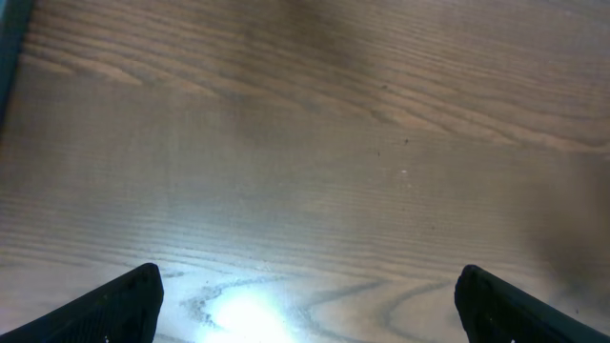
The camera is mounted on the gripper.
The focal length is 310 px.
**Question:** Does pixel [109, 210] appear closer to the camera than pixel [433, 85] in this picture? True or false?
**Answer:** true

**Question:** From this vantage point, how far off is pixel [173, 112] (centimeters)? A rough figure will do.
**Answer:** ~31 centimeters

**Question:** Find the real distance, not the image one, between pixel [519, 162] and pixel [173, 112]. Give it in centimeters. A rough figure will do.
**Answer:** ~42 centimeters

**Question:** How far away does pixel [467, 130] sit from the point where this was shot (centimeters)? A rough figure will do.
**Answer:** ~38 centimeters

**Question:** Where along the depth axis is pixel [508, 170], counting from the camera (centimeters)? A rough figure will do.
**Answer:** ~39 centimeters

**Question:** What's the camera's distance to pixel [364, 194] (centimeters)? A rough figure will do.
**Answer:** ~35 centimeters

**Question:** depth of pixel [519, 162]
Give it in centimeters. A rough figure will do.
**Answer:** ~40 centimeters

